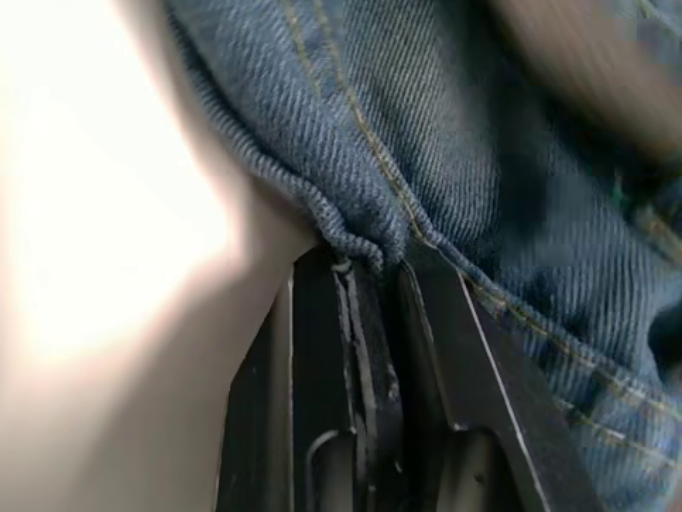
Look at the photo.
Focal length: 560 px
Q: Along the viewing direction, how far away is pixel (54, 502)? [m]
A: Around 0.075 metres.
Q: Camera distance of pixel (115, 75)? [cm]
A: Around 8.5 centimetres.
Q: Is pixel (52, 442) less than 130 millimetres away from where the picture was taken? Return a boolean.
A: True
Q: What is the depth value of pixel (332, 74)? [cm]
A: Around 9.0 centimetres.
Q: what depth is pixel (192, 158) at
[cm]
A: Around 9.1 centimetres.
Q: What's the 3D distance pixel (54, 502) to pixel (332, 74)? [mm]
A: Around 75 millimetres.
